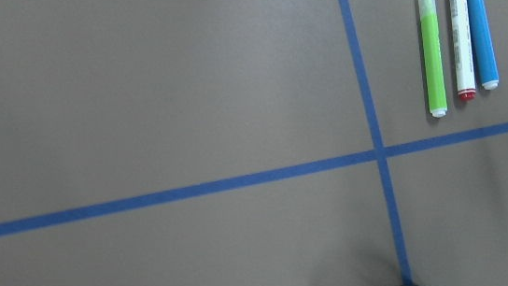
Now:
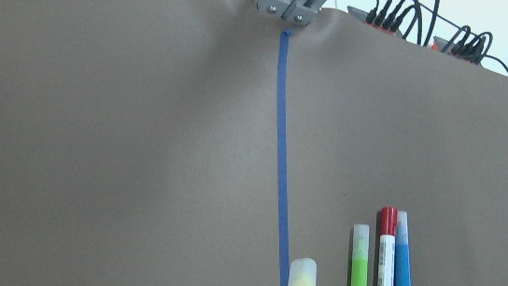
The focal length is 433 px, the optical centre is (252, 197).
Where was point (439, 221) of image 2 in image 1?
out of view
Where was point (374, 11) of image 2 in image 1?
out of view
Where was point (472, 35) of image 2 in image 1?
out of view
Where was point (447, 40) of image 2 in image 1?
out of view
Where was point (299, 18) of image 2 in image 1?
out of view
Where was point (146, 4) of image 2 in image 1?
out of view
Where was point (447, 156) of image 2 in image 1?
out of view
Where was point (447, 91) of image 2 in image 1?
out of view
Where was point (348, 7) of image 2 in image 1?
out of view
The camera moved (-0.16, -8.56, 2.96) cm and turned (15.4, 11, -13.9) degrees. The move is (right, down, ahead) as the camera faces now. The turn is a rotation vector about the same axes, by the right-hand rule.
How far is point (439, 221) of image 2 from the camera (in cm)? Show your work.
Same point in image 1: out of view, so can't triangulate
Depth by eye ≈ 50.6 cm
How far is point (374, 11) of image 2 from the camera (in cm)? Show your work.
Same point in image 1: out of view, so can't triangulate
Depth by eye ≈ 64.2 cm
